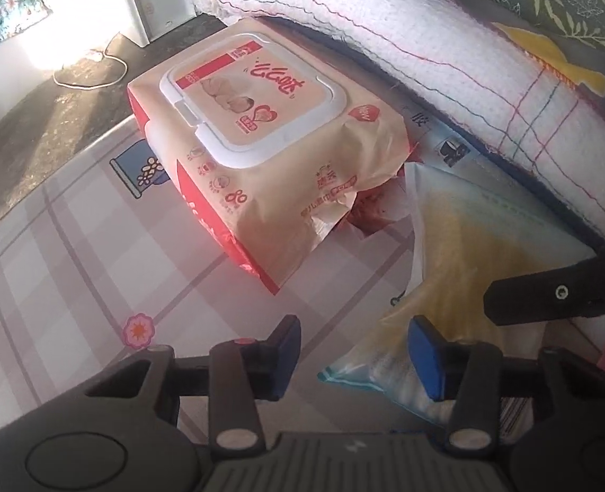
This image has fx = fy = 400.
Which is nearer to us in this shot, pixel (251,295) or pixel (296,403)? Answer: pixel (296,403)
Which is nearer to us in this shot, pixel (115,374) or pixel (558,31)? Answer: pixel (115,374)
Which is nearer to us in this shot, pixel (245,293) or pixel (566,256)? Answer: pixel (566,256)
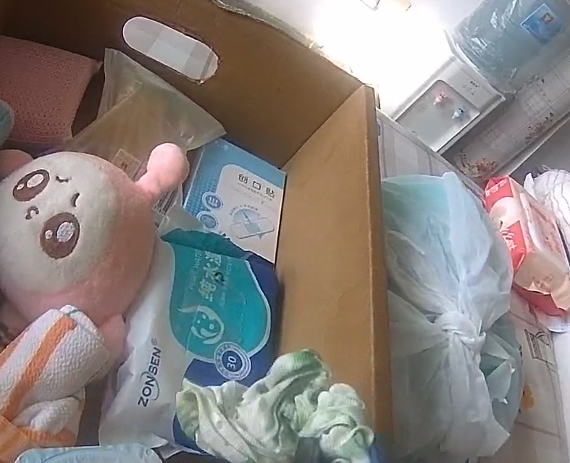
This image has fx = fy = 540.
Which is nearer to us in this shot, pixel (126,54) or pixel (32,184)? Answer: pixel (32,184)
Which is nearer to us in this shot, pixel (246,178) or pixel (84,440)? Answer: pixel (84,440)
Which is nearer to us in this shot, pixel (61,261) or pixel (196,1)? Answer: pixel (61,261)
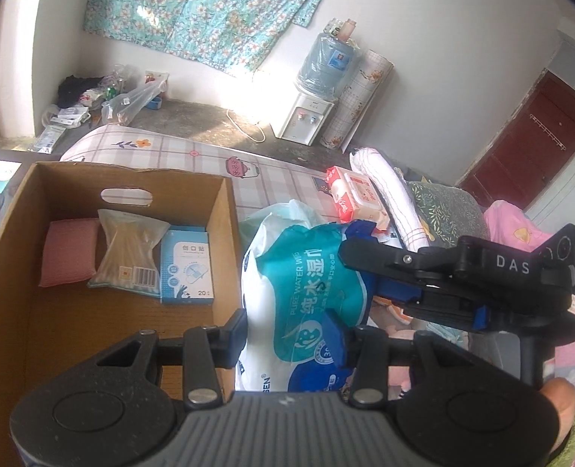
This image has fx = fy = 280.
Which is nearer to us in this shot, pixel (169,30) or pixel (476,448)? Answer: pixel (476,448)
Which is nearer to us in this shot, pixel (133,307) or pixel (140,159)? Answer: pixel (133,307)
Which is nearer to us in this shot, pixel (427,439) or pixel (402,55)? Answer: pixel (427,439)
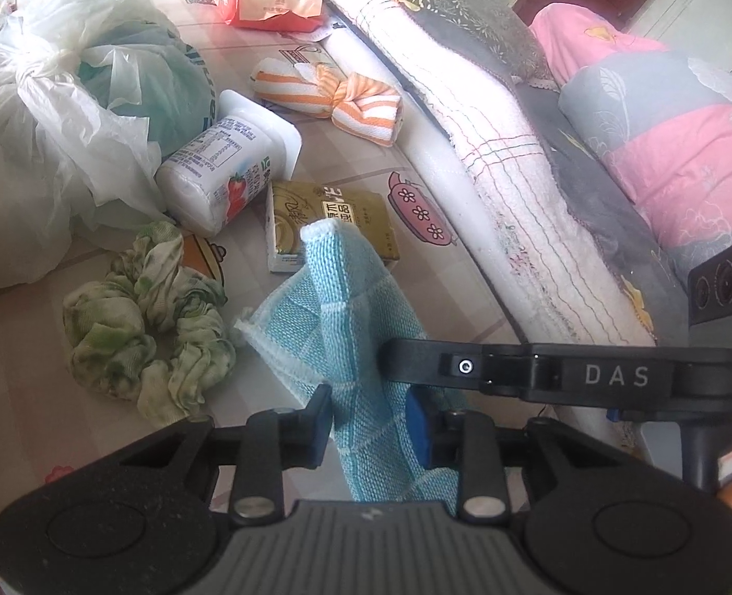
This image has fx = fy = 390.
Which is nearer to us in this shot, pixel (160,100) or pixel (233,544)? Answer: pixel (233,544)
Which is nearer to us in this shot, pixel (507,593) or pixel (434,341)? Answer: pixel (507,593)
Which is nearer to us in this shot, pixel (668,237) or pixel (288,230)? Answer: pixel (288,230)
